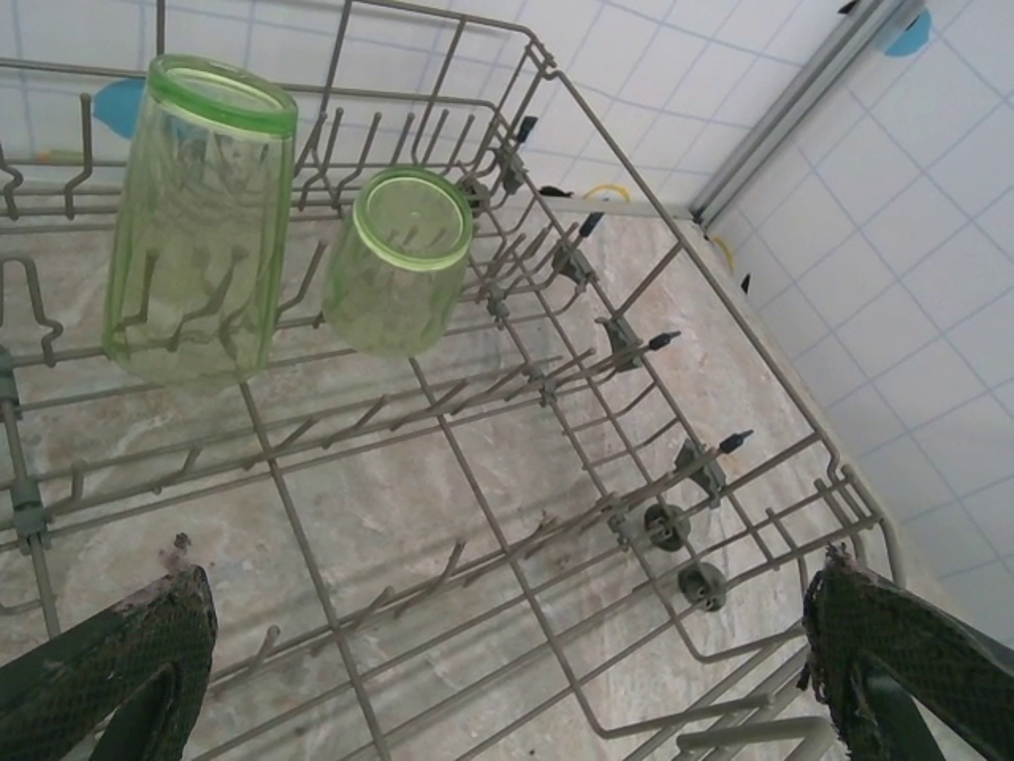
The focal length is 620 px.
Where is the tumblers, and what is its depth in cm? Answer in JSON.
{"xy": [198, 222], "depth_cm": 26.9}
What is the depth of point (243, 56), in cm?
44.6
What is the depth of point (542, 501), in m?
0.441
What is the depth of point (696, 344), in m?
0.627
